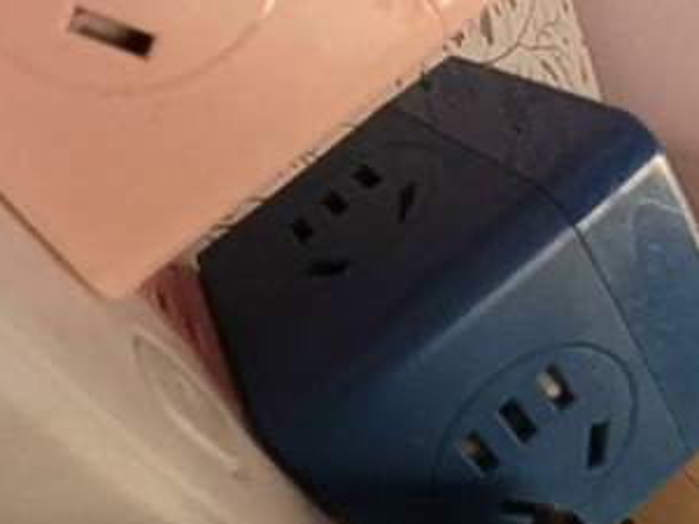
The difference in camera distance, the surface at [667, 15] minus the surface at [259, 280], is 51.5 cm.
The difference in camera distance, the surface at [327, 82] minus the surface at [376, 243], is -3.2 cm.
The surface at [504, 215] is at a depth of 9.2 cm.
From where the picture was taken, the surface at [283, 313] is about 10.2 cm away.
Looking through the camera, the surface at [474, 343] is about 9.1 cm away.
